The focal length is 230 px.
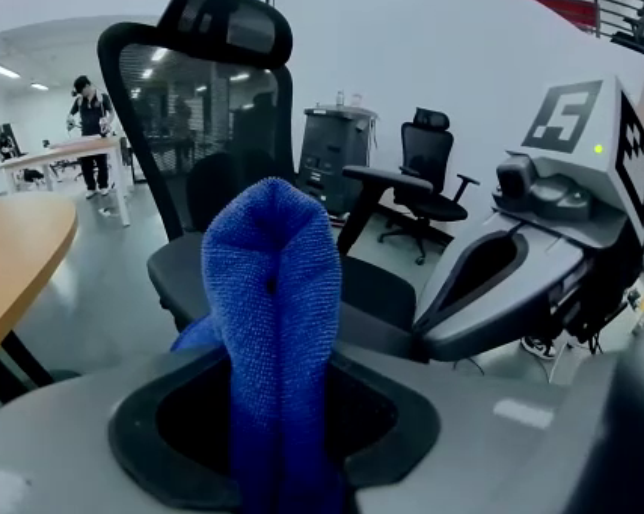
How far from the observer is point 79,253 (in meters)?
1.17

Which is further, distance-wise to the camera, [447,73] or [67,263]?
[447,73]

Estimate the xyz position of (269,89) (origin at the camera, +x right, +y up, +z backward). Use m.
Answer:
(-0.120, 0.435, -0.488)

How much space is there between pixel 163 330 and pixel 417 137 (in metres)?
2.31

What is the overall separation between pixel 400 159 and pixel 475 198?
0.81m

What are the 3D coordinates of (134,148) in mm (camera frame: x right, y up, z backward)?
(-303, 178, -268)

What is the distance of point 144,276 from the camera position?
1190 mm

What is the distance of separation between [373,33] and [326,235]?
9.468 ft

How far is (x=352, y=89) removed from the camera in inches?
85.67

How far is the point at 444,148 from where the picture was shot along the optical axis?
1.84 metres

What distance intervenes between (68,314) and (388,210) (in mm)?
2888

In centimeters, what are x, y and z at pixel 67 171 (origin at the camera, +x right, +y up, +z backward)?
(-510.8, 167.6, -261.8)

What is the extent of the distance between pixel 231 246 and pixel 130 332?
1285 millimetres

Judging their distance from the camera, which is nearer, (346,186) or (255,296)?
(255,296)

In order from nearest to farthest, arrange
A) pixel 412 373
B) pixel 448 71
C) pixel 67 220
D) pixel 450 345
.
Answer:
pixel 412 373
pixel 450 345
pixel 67 220
pixel 448 71

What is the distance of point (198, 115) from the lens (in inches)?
14.15

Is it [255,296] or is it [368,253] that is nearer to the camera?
[255,296]

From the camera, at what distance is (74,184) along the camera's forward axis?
2203mm

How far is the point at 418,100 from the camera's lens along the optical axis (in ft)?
6.07

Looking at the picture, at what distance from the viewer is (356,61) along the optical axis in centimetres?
200.1

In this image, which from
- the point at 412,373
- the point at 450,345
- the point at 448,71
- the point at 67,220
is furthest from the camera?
the point at 448,71

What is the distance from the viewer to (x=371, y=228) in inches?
87.26

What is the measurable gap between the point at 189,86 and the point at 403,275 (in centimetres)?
165.6
